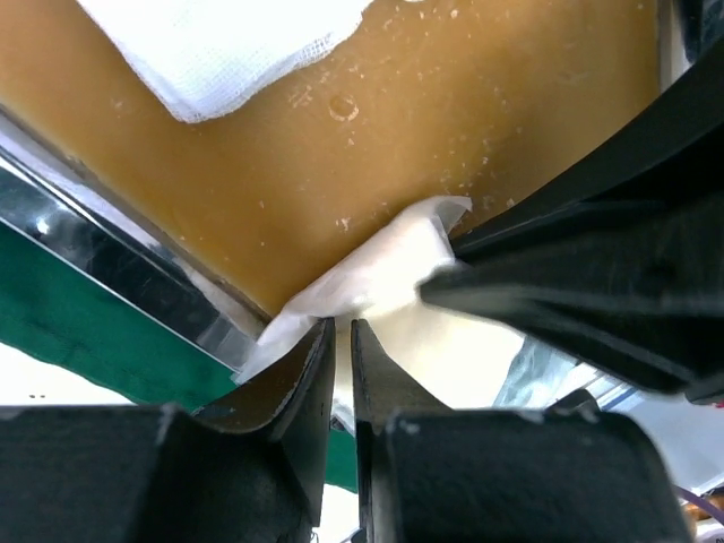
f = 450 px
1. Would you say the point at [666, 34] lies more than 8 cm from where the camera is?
Yes.
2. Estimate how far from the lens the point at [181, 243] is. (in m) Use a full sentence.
Along the camera's viewing axis, the point at [181, 243] is 0.126 m out.
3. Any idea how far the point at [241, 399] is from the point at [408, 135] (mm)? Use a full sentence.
Going straight from the point at [241, 399] to the point at [408, 135] covers 89 mm.
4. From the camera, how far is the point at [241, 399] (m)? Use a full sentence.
The point at [241, 399] appears at a camera distance of 0.081 m.
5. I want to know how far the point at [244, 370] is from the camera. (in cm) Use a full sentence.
From the lens, the point at [244, 370] is about 14.7 cm away.
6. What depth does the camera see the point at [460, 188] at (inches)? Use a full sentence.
The point at [460, 188] is at a depth of 5.9 in.
